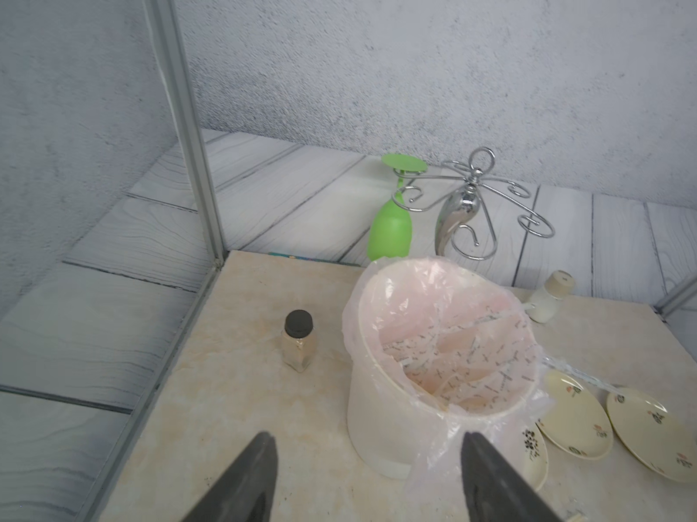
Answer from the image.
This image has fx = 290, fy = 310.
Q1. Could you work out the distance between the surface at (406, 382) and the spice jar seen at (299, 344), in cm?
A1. 23.4 cm.

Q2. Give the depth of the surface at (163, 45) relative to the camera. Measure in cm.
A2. 43.0 cm.

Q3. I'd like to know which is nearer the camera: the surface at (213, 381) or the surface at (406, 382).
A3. The surface at (406, 382).

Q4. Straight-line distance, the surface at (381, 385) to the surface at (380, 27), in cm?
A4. 46.3 cm.

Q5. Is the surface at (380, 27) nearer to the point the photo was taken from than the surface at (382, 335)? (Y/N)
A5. N.

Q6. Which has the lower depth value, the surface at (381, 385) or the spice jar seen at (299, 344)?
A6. The surface at (381, 385).

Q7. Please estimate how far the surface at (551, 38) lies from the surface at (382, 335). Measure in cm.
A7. 47.7 cm.

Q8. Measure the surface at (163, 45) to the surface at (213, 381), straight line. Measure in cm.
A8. 46.1 cm.

